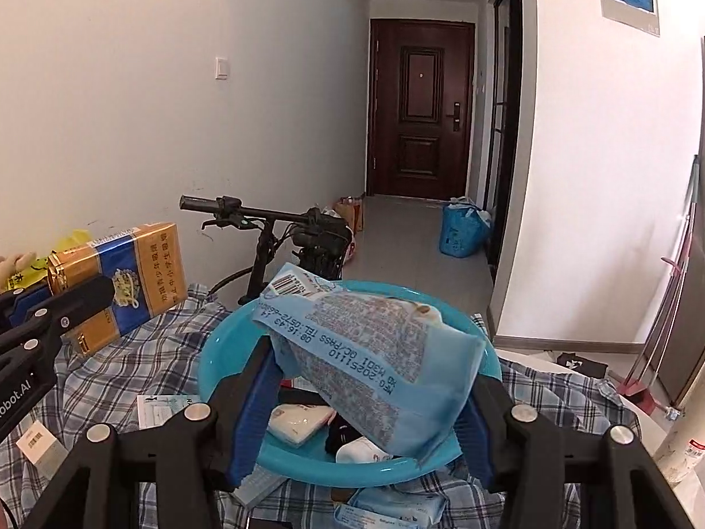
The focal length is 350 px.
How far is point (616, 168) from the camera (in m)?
1.220
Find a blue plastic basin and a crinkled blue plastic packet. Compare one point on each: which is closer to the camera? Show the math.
Blue plastic basin: at (225, 352), depth ≈ 40.0 cm
Crinkled blue plastic packet: at (384, 360), depth ≈ 8.9 cm
Comparison: 8.9 < 40.0
Answer: crinkled blue plastic packet
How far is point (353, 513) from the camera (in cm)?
25.5
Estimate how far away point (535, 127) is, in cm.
126.8
